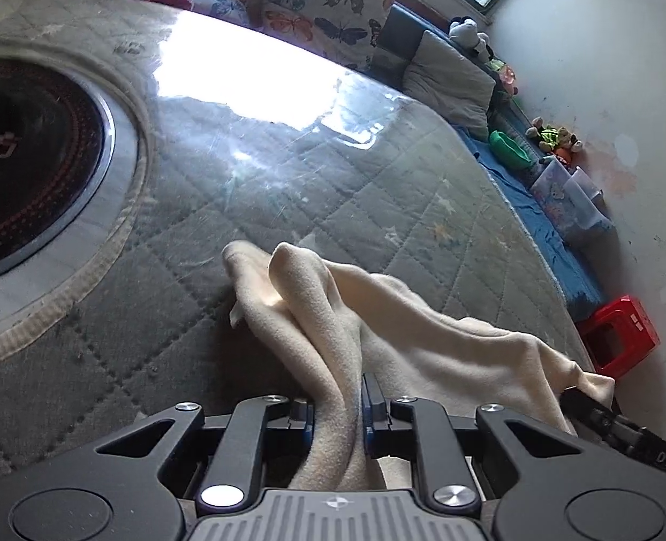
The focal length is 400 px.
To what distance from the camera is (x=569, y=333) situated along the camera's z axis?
39.9cm

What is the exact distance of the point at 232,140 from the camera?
0.918 ft

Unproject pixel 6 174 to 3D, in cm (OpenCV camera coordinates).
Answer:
(-18.4, -5.6, 16.2)

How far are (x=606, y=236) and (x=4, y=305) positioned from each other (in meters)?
2.262

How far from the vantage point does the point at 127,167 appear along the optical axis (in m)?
0.213

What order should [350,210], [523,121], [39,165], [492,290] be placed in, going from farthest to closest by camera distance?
[523,121] > [492,290] > [350,210] > [39,165]

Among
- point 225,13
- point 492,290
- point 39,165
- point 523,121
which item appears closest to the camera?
point 39,165

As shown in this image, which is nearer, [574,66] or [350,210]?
[350,210]

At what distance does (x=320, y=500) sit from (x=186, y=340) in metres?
0.126

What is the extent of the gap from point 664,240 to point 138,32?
214.0 centimetres

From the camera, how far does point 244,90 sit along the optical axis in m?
0.340

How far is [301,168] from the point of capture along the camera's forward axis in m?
0.302

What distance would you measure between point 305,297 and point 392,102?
0.474 m

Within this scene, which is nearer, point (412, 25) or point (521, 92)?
point (412, 25)

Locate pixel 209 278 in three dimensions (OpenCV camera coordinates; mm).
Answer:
(-63, 4, 195)

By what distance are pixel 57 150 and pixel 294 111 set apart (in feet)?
0.750

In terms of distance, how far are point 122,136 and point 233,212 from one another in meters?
0.097

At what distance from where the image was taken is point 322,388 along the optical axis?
13.0 cm

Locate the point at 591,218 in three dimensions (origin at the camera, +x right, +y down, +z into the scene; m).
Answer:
(1.242, -0.261, 1.604)

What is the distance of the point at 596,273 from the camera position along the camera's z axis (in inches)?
69.37

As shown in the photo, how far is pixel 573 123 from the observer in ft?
6.281

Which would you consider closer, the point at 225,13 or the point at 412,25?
the point at 225,13

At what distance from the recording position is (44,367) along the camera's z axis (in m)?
0.125
